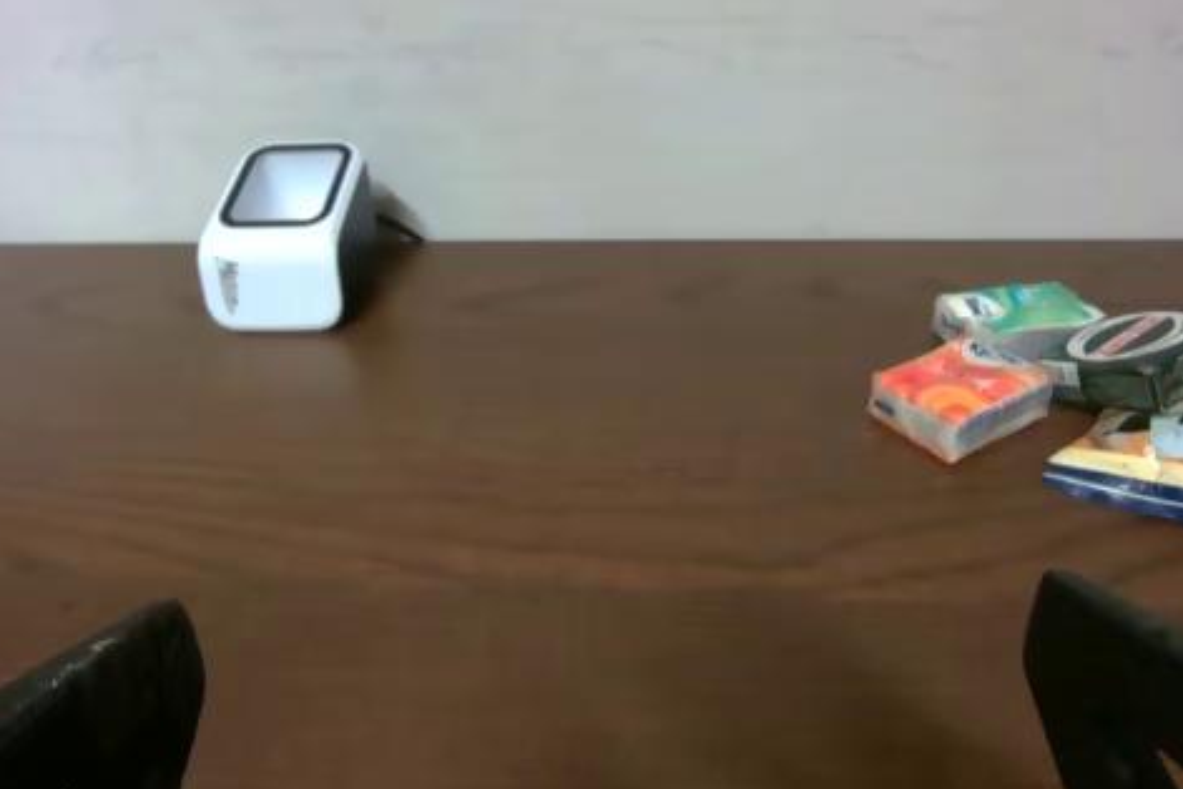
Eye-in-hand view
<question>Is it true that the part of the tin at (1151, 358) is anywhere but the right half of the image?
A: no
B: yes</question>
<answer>A</answer>
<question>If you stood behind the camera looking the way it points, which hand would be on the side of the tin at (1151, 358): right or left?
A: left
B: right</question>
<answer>B</answer>
